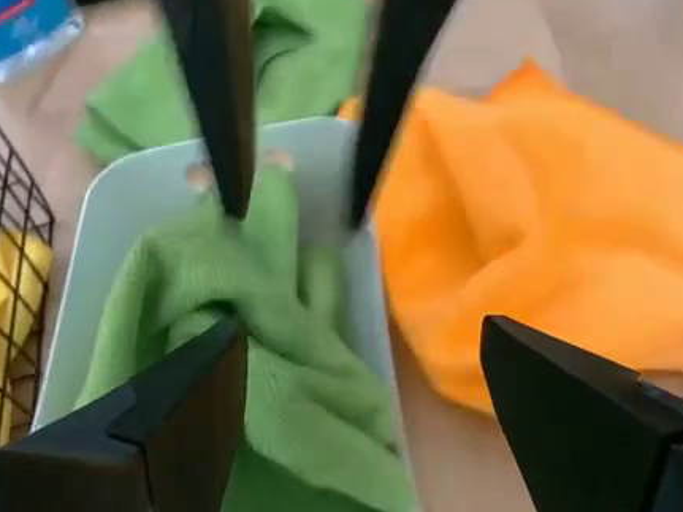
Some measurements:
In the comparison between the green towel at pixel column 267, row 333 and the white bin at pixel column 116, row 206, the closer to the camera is the green towel.
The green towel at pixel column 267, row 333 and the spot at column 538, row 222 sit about 14.9 cm from each other.
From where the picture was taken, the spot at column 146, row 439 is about 5.9 cm away.
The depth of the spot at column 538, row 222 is 25.5 cm.
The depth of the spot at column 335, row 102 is 35.8 cm.
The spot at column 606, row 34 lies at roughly 35.8 cm from the camera.
